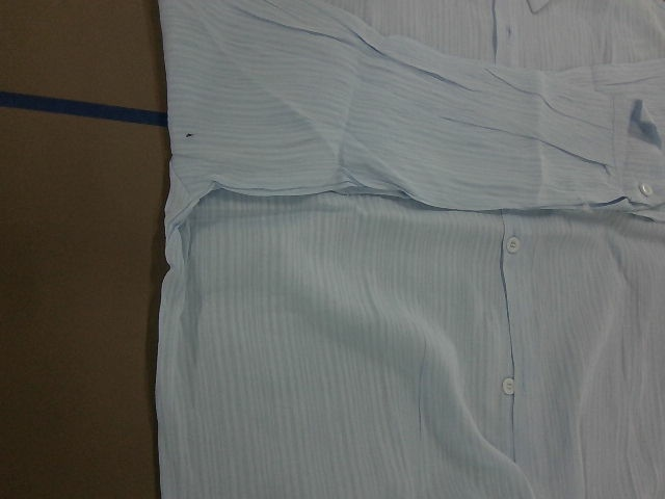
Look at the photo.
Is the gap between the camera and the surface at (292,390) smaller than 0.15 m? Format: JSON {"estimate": false}
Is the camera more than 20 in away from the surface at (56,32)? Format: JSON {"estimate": false}
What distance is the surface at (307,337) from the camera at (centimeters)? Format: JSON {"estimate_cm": 33.0}
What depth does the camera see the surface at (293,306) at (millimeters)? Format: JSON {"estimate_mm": 330}
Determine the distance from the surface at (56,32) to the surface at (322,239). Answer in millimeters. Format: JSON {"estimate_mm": 223}
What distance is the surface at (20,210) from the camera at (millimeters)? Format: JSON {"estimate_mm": 295}
